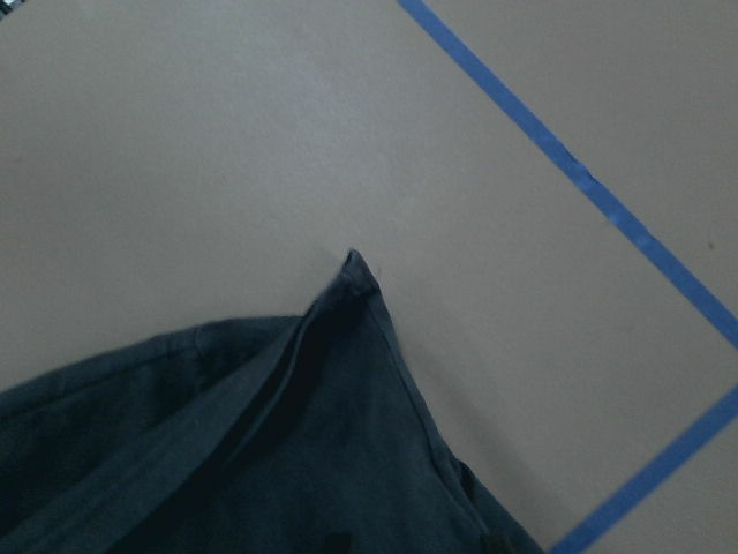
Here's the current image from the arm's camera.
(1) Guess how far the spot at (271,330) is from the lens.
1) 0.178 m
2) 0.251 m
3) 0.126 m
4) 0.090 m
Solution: 2
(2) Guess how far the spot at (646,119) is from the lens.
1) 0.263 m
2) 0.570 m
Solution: 1
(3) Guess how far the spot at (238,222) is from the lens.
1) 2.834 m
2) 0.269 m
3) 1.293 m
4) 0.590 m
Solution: 2
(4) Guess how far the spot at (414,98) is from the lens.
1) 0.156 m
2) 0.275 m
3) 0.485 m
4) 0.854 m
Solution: 2
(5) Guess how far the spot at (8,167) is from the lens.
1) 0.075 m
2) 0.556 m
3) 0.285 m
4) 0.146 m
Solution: 3
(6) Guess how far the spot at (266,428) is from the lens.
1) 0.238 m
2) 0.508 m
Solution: 1
